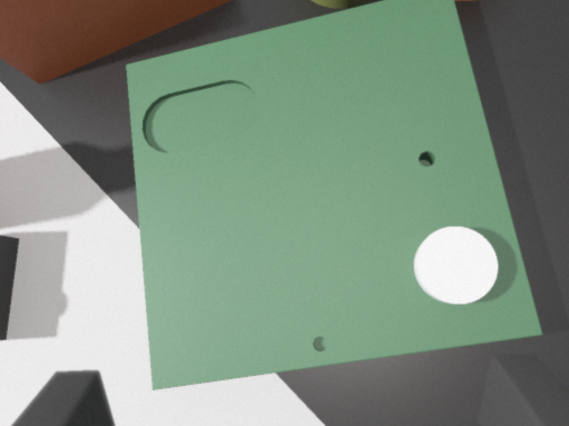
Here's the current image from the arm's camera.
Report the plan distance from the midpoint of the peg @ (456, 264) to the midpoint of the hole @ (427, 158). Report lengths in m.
Around 0.063 metres.

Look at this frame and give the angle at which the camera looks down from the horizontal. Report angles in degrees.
Around 73°.

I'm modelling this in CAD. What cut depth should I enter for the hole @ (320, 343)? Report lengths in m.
Around 0.004 metres.

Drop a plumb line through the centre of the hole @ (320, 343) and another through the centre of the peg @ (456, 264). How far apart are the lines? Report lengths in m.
Around 0.084 metres.

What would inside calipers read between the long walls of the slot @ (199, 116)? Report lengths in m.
Around 0.041 metres.

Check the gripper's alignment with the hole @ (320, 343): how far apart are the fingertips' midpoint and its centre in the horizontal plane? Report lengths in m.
Around 0.011 metres.

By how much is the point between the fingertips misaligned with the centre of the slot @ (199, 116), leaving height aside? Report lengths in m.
Around 0.162 metres.

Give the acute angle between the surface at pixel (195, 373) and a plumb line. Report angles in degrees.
Around 90°.

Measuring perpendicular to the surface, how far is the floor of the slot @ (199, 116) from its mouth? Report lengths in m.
Around 0.004 metres.

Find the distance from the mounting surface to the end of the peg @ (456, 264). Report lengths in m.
Around 0.011 metres.

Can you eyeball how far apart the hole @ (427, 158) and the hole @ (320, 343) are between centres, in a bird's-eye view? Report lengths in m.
Around 0.121 metres.

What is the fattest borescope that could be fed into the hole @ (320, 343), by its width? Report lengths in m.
Around 0.008 metres.

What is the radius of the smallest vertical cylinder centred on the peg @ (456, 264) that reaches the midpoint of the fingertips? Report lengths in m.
Around 0.072 metres.

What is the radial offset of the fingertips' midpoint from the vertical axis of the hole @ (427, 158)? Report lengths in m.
Around 0.112 metres.

